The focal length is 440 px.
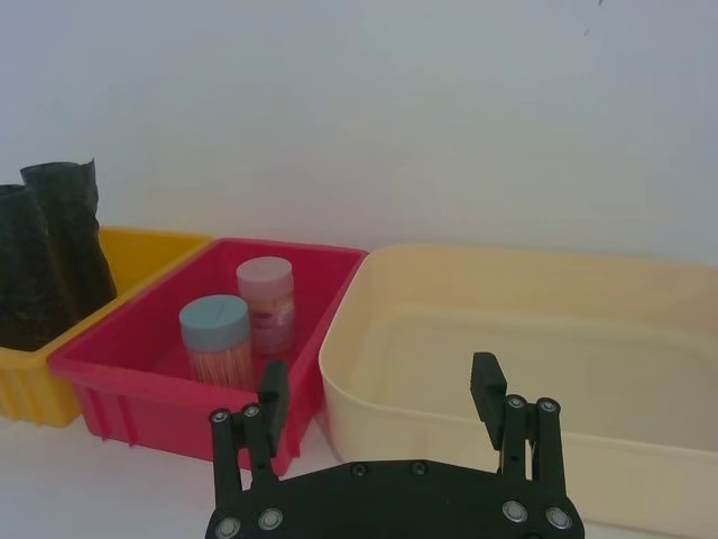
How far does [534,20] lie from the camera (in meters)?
0.42

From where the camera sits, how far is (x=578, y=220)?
489mm

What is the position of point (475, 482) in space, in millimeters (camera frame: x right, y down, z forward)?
(28, 52, 108)

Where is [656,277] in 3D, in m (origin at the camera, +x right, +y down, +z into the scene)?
(0.295, 0.009, 0.435)

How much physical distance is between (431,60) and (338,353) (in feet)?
1.04

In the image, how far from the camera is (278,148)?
1.732ft

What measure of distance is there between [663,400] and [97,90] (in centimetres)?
69.1

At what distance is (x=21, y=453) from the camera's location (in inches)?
12.44

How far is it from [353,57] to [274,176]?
166 millimetres

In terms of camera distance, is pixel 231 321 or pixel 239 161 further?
pixel 239 161

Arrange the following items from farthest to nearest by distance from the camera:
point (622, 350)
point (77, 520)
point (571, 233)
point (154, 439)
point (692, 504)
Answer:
point (571, 233)
point (622, 350)
point (154, 439)
point (77, 520)
point (692, 504)

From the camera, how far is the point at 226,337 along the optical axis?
1.041 feet

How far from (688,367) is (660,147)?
218mm

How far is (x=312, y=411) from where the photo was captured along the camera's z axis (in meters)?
0.34

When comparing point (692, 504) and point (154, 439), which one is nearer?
point (692, 504)

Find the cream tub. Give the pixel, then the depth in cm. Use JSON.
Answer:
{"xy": [527, 338], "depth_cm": 44.5}

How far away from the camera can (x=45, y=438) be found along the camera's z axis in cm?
32.7

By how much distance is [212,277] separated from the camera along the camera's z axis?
19.13 inches
